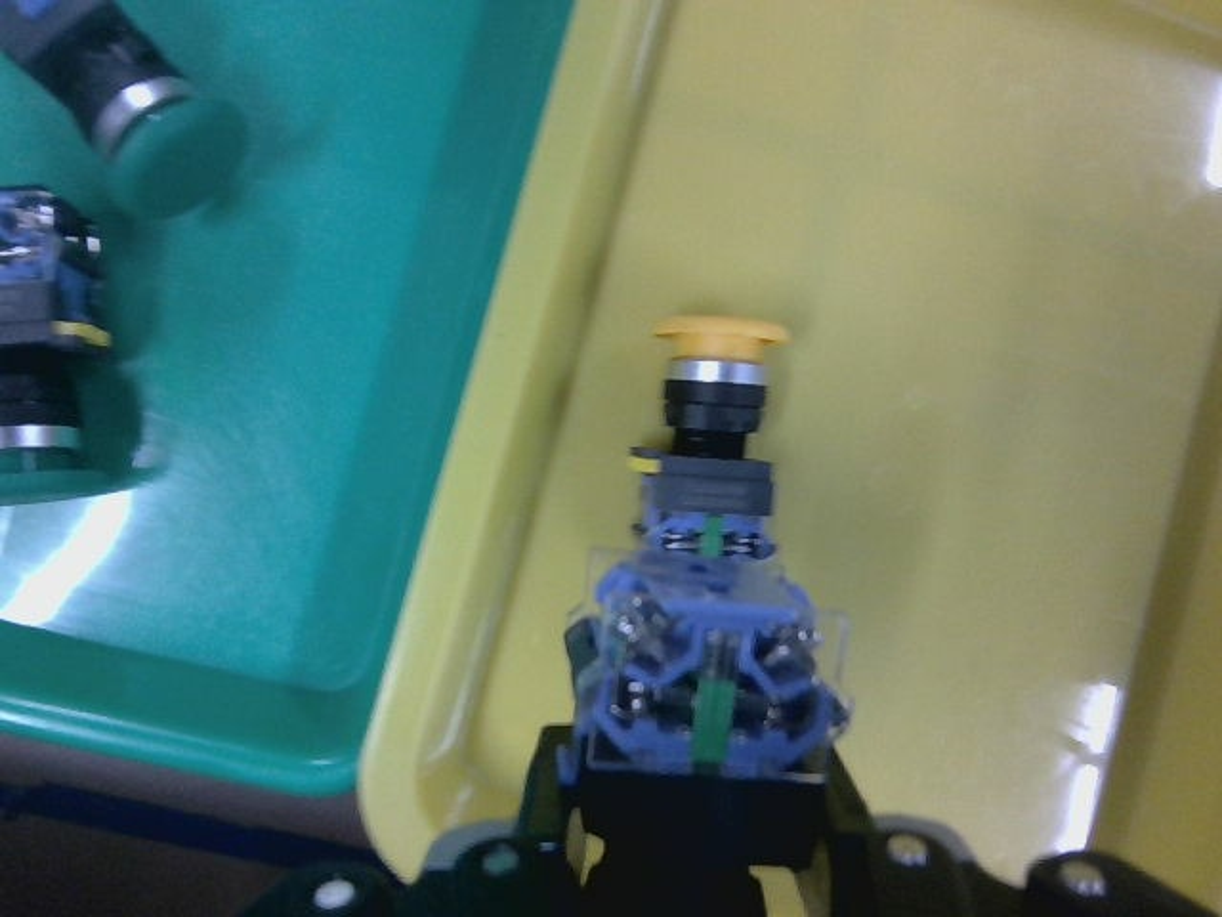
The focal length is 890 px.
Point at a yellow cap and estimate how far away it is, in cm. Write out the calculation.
Location: (701, 335)
Edge pixels: (655, 334), (787, 341)
Span in the image = √((787 − 655)² + (341 − 334)²) = 132 px
True span ≈ 3.7 cm
Distance from the camera = focal length × true span / span in the image = 890 × 3.7 / 132 = 24.9 cm
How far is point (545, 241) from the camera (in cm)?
23.4
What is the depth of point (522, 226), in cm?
23.3
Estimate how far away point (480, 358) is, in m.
0.231
